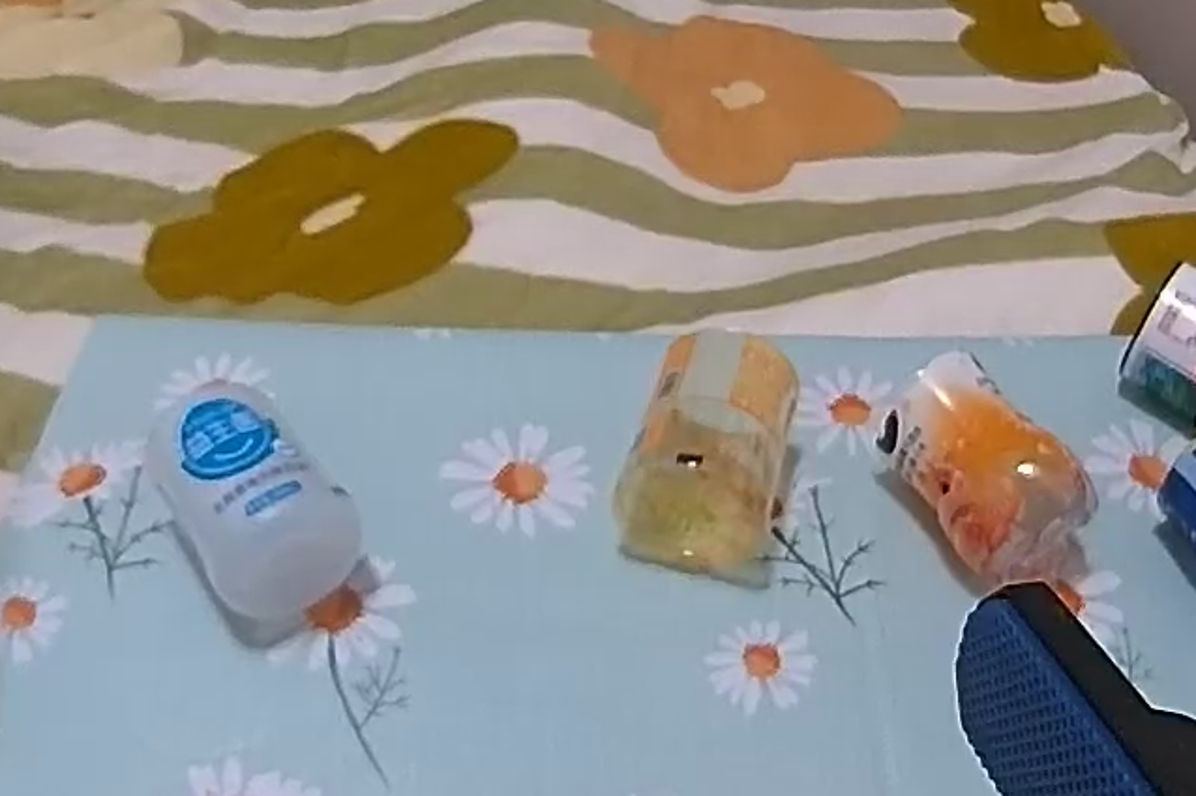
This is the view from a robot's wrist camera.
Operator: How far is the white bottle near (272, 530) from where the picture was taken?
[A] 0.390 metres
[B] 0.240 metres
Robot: [A] 0.390 metres
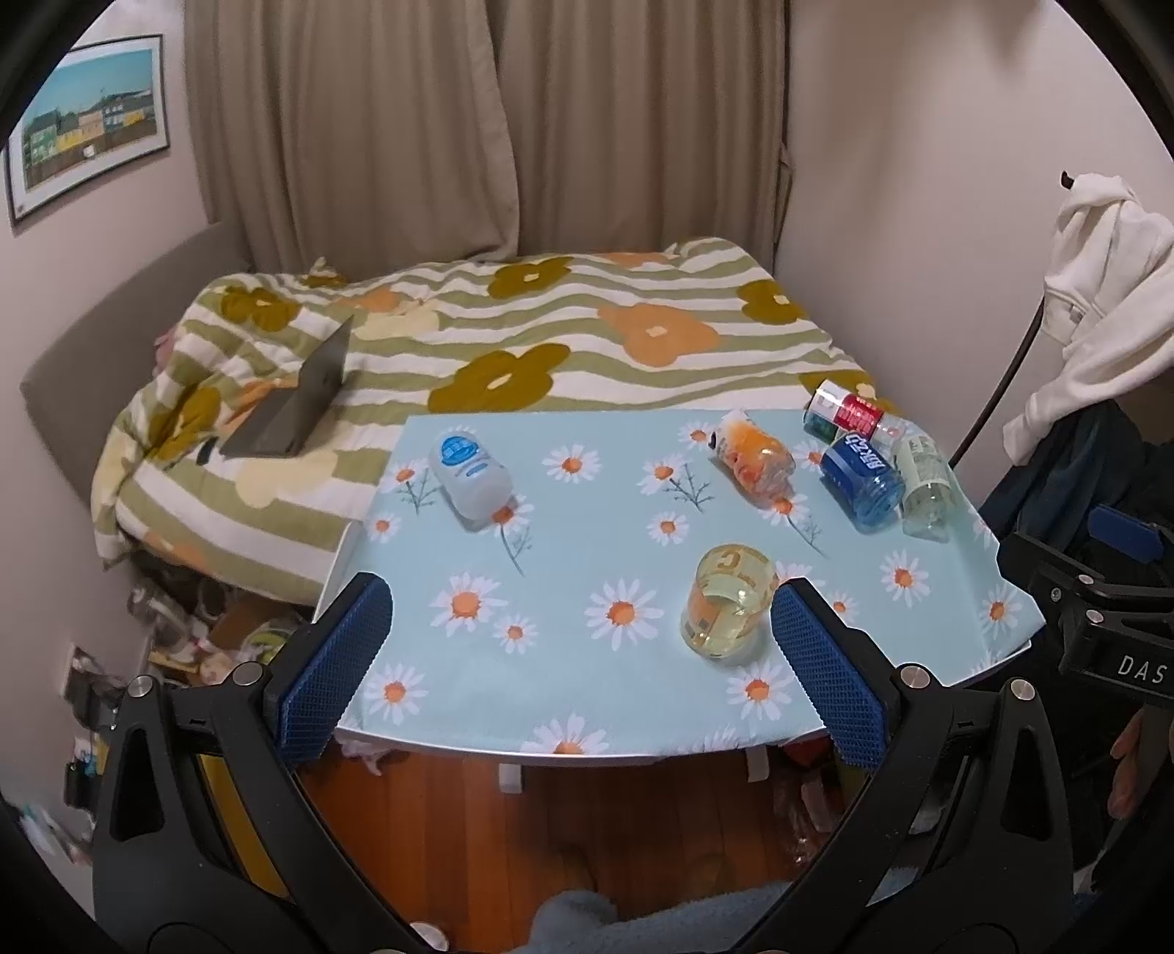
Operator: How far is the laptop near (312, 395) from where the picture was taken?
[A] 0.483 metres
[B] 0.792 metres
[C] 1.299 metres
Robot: [B] 0.792 metres
